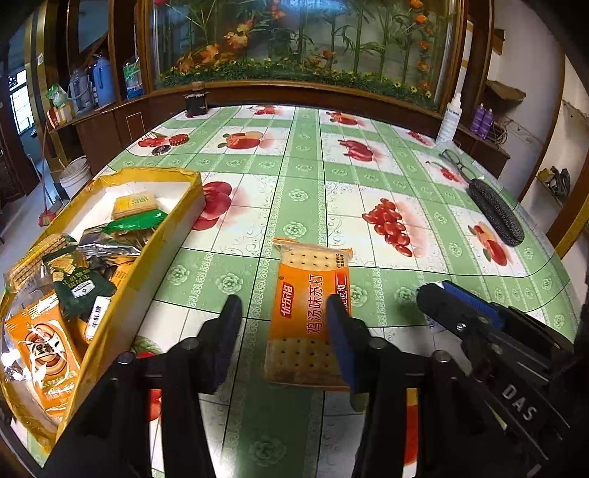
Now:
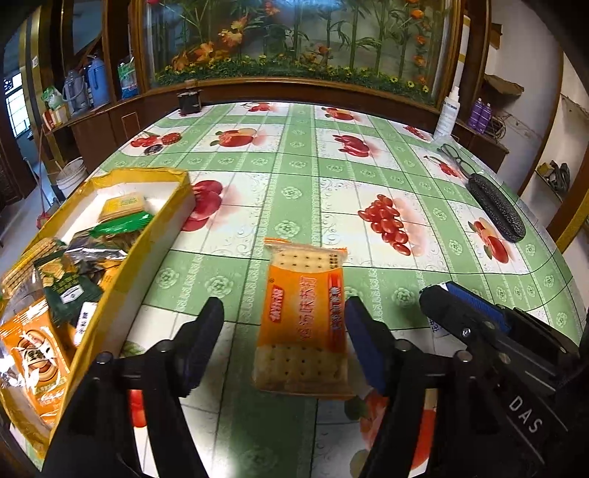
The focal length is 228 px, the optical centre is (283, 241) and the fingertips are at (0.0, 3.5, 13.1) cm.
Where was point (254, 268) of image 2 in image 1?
[264, 266]
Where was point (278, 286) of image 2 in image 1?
[288, 283]
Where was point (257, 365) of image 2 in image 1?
[269, 358]
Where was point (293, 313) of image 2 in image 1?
[302, 309]
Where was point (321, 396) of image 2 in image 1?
[328, 388]
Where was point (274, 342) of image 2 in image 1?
[285, 336]
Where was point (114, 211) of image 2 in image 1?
[126, 209]
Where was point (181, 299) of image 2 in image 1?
[192, 296]
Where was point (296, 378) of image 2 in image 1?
[305, 370]
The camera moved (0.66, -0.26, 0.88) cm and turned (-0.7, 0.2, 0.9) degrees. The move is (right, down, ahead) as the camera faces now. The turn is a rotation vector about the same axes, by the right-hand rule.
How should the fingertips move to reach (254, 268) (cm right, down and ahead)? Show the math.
Same point in image 1: (264, 266)
Lens distortion: too large to triangulate
Estimated depth ≈ 18.7 cm
Right of the camera = (x - centre x) * depth / focal length = (254 - 283) * 18.7 / 228 = -2.4 cm
Down from the camera = (y - centre y) * depth / focal length = (268 - 241) * 18.7 / 228 = 2.2 cm
Offset = (right, down, depth) - fingertips = (-2.4, 2.2, 18.7) - (0.0, 3.5, 13.1) = (-2.4, -1.3, 5.6) cm
Between the fingers? no
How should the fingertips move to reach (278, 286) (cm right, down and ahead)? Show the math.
Same point in image 1: (288, 283)
Lens distortion: small
With the camera's turn undone = (288, 283) rotated by (0.7, -0.2, -0.9) degrees = (288, 280)
Parallax in x = 288 - 278 = 10 px
Pixels from centre = 288 - 283 = 5 px
Depth = (focal length * move right - pixels from centre * move ahead) / parallax = (228 * 0.66 - 5 * 0.88) / 10 = (150.48 - 4.4) / 10 = 146.08 / 10 = 14.6 cm
Right of the camera = (x - centre x) * depth / focal length = (278 - 283) * 14.6 / 228 = -0.3 cm
Down from the camera = (y - centre y) * depth / focal length = (286 - 241) * 14.6 / 228 = 2.9 cm
Offset = (right, down, depth) - fingertips = (-0.3, 2.9, 14.6) - (0.0, 3.5, 13.1) = (-0.3, -0.6, 1.5) cm
Between the fingers? no
